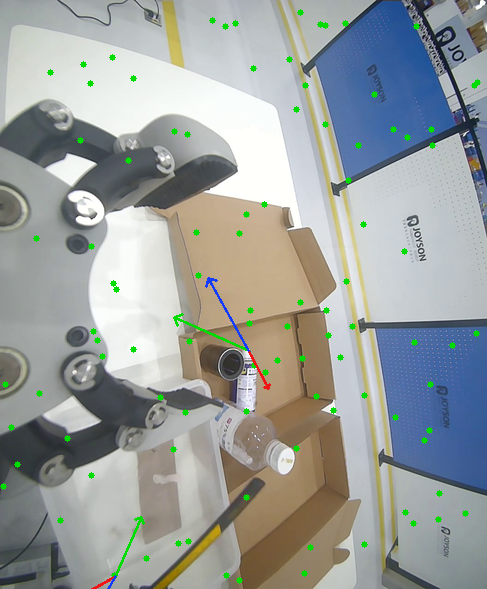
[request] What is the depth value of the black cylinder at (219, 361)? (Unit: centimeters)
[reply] 34.4
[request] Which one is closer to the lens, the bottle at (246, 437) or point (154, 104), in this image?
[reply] bottle at (246, 437)
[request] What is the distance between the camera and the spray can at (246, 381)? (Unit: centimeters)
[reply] 39.9
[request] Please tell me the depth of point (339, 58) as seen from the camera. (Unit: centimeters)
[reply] 211.4
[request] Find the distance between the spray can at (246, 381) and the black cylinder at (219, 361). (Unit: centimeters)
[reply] 9.0
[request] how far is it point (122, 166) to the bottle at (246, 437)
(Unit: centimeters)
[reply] 31.6
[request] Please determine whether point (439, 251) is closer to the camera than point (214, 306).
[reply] No.
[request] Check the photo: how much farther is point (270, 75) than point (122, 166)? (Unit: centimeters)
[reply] 189.5
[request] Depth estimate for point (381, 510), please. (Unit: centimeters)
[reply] 212.3
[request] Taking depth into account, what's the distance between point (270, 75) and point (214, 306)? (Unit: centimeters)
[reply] 264.2
